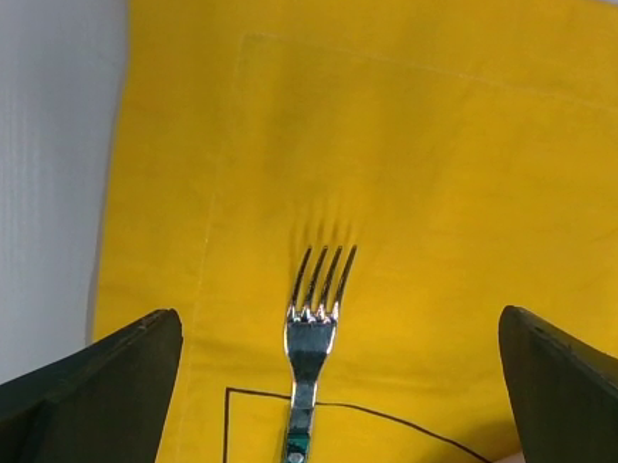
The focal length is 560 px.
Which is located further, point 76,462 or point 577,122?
point 577,122

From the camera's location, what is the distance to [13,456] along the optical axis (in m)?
0.076

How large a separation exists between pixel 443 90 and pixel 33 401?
0.196 m

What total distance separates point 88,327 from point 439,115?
0.573ft

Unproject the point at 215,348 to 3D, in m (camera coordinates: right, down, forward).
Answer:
(-0.042, 0.053, 0.250)

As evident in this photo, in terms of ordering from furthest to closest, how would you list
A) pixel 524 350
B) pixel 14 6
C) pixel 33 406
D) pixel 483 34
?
pixel 483 34
pixel 14 6
pixel 524 350
pixel 33 406

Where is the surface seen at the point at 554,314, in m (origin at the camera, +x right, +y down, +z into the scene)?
(0.125, 0.042, 0.275)

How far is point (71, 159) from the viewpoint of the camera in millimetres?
219

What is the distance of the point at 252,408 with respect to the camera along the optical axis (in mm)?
263

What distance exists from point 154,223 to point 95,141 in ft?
0.127

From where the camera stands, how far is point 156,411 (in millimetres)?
132

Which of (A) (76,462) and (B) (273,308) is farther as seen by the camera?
(B) (273,308)

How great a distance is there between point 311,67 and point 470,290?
0.419 ft

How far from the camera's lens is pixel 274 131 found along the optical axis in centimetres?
22.7

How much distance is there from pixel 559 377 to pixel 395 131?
14.8 centimetres

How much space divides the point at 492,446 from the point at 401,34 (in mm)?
218

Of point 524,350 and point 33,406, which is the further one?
point 524,350

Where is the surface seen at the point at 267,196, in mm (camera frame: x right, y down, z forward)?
(-17, -14, 234)

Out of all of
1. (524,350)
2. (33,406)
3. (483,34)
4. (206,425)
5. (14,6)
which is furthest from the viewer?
(206,425)

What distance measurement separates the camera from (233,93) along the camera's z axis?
0.720 feet

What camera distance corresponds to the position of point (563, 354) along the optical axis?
103 millimetres

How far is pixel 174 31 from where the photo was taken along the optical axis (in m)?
0.210

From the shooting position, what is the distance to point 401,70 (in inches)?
8.94
